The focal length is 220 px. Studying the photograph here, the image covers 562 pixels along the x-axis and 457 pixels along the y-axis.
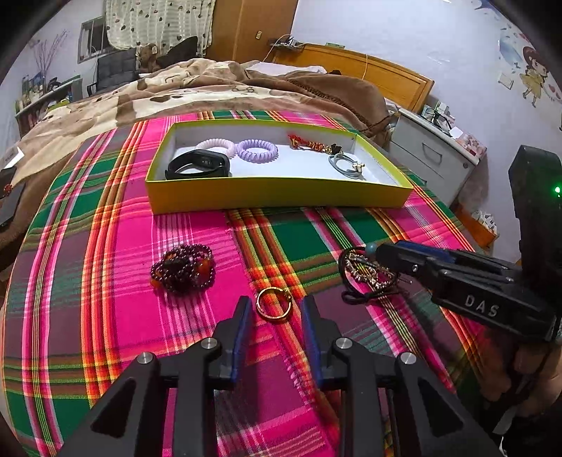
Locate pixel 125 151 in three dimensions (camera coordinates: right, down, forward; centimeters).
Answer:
(-21.7, -13.3, 22.7)

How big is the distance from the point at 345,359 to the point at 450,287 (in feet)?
0.222

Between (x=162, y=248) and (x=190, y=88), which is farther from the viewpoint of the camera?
(x=190, y=88)

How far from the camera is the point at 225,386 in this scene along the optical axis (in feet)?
0.209

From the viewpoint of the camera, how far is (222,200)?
0.172 meters

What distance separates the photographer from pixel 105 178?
0.607 feet

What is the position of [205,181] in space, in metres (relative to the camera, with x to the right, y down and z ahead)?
(-0.056, -0.049, 0.153)

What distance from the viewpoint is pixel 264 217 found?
18.4 cm

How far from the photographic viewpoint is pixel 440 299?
0.085 m

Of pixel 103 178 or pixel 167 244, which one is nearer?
pixel 167 244

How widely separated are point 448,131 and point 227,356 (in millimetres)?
1138

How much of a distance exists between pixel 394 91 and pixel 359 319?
4.612ft

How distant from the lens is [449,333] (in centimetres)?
13.5

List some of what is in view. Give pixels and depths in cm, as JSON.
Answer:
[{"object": "plaid cloth", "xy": [105, 316], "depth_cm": 10.1}]

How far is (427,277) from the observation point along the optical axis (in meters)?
0.108

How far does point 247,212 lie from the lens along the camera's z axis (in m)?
0.185

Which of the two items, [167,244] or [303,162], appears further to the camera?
[303,162]

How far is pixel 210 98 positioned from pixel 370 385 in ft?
2.684
